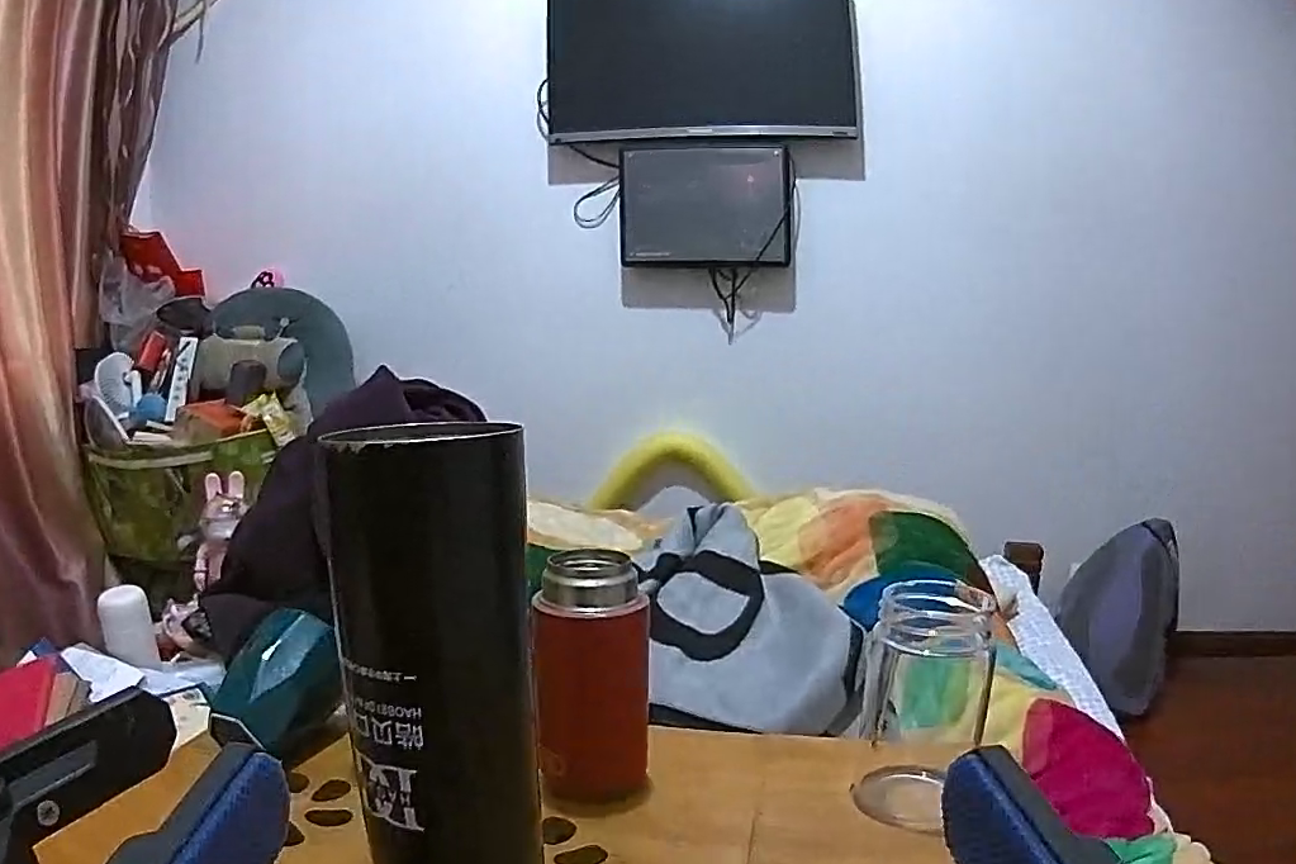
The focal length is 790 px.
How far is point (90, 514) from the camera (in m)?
1.75
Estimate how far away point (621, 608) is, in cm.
38.3
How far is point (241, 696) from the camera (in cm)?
40.9
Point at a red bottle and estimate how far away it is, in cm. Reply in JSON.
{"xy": [587, 606], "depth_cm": 38.1}
